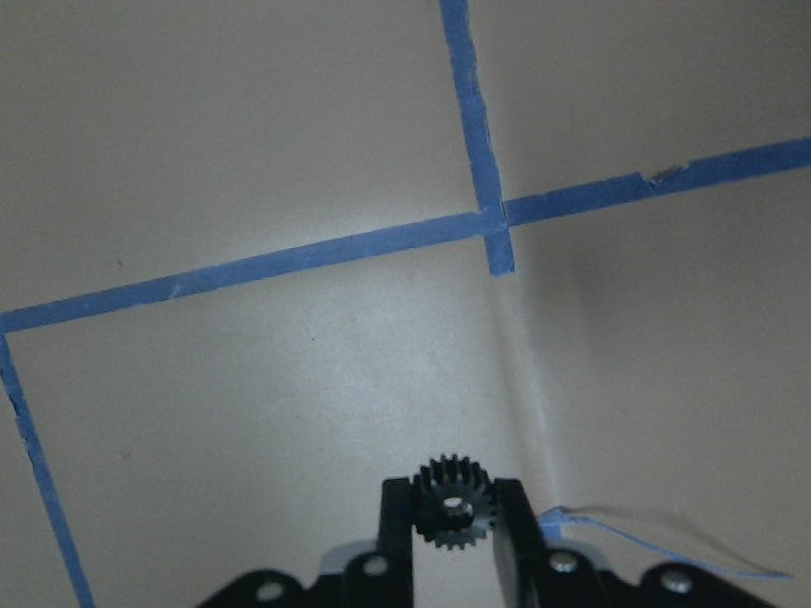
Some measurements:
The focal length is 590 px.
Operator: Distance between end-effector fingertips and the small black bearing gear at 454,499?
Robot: 1.1cm.
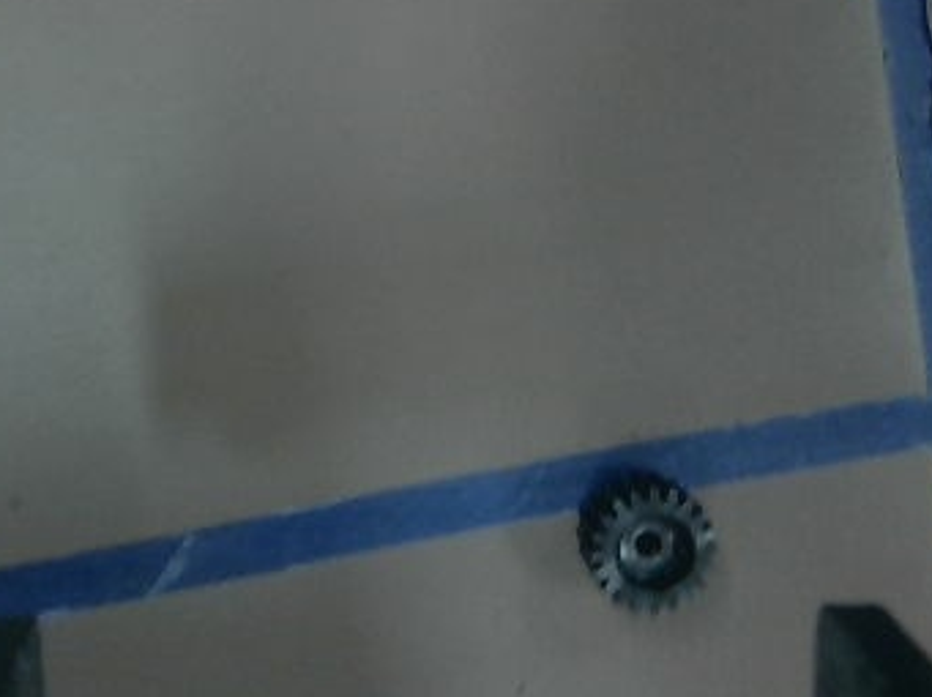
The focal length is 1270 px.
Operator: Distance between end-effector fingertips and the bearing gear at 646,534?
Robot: 7.2cm.
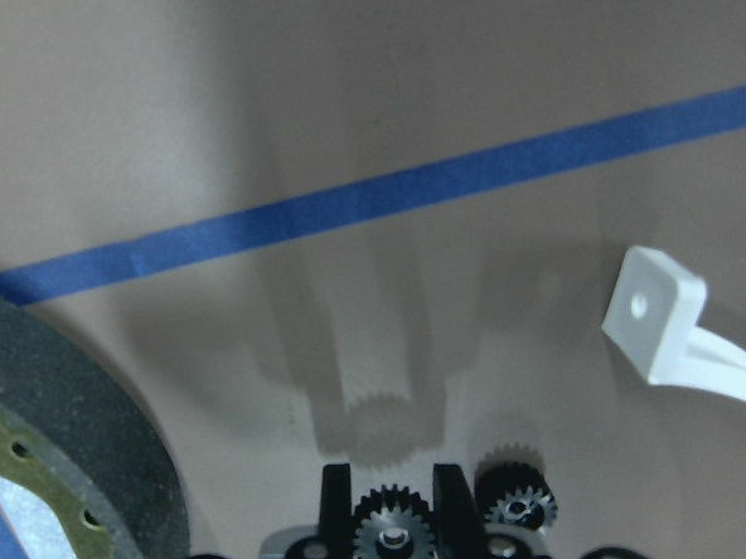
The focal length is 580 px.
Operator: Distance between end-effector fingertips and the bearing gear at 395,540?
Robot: 1.2cm.
